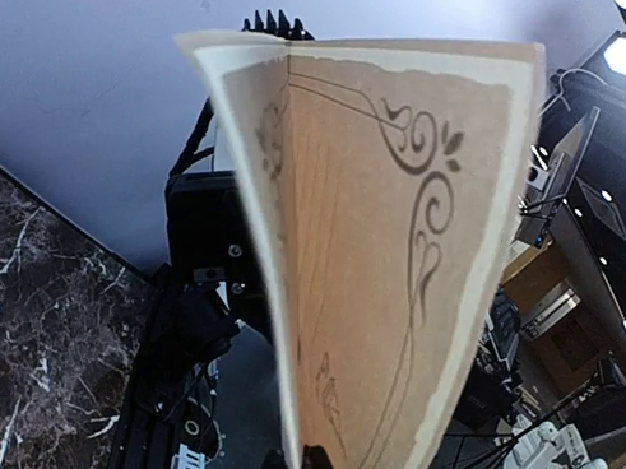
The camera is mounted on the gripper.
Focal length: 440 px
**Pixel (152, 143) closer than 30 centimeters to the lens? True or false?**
false

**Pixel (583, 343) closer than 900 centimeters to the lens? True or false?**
true

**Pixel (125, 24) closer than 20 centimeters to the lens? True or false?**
false

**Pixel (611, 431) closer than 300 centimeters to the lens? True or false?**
true

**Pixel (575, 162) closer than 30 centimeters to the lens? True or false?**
false

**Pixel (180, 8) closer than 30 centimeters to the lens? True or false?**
false

